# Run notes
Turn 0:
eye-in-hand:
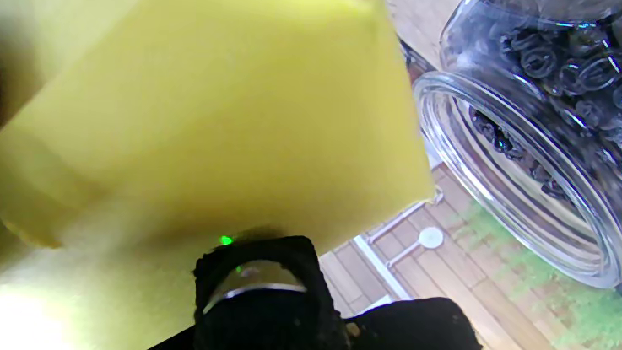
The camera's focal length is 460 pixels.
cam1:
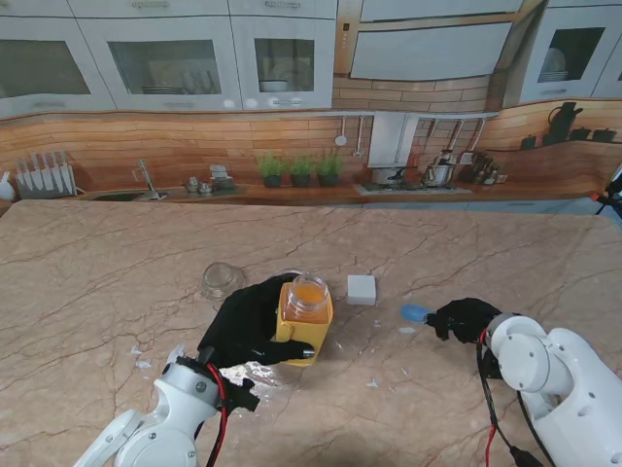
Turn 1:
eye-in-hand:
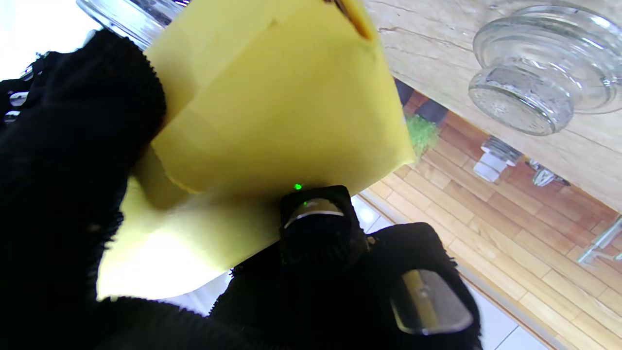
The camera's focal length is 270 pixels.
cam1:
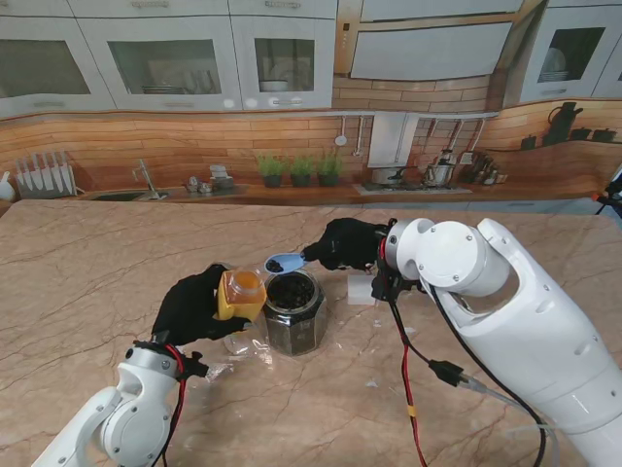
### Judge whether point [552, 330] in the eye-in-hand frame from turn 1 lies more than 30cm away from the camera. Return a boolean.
true

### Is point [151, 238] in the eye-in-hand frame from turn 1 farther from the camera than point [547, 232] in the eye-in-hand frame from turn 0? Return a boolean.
false

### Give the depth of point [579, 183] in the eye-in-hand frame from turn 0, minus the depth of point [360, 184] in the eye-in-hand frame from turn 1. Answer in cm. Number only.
3.4

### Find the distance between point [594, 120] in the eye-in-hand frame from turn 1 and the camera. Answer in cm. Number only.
21.4

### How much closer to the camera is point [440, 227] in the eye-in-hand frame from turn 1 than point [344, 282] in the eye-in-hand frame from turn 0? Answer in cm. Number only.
15.1

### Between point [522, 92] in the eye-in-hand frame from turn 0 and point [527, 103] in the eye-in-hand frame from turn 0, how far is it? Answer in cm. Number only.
0.4

